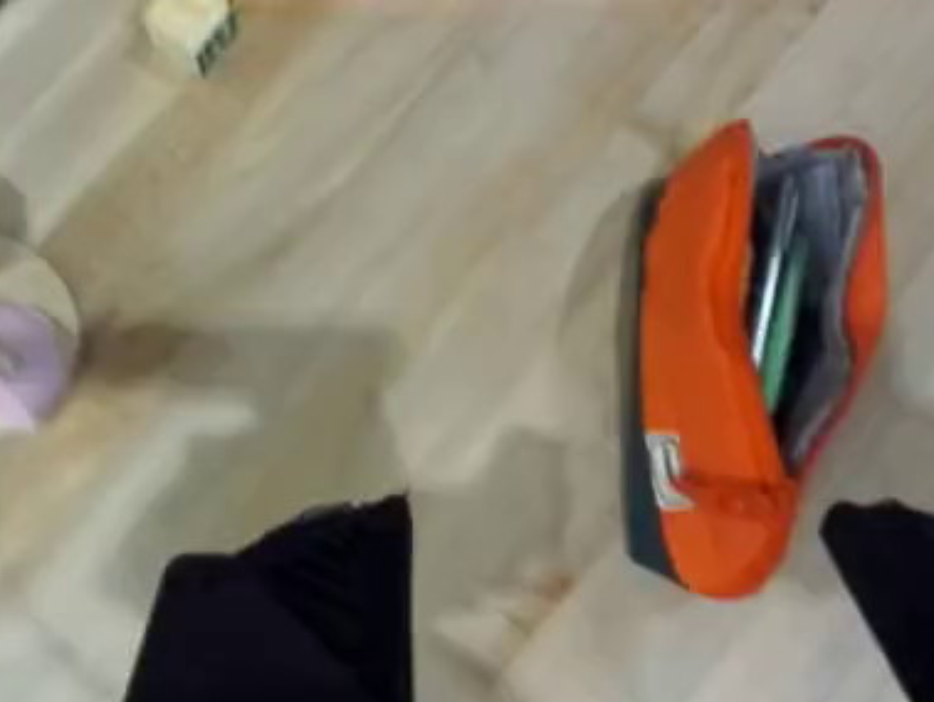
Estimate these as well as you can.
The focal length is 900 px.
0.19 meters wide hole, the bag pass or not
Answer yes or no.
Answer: yes
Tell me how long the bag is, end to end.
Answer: 0.224 meters
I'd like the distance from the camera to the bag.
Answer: 0.408 meters
